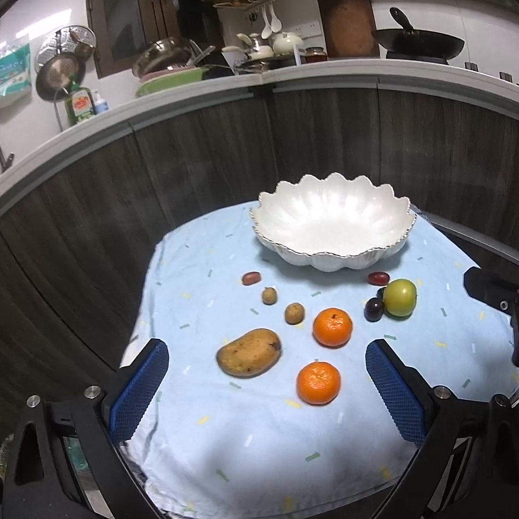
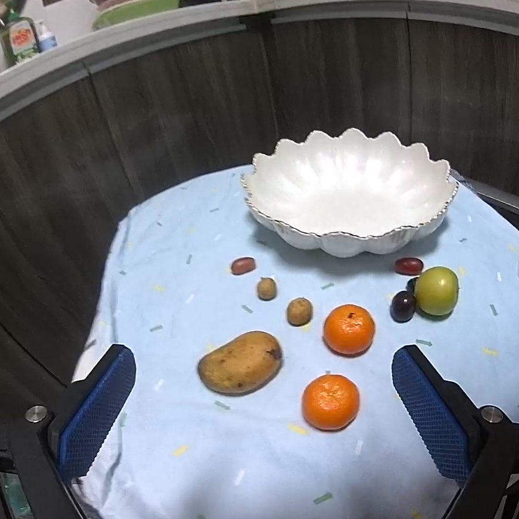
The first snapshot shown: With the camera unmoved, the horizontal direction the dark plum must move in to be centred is left.
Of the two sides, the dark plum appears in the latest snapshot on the right.
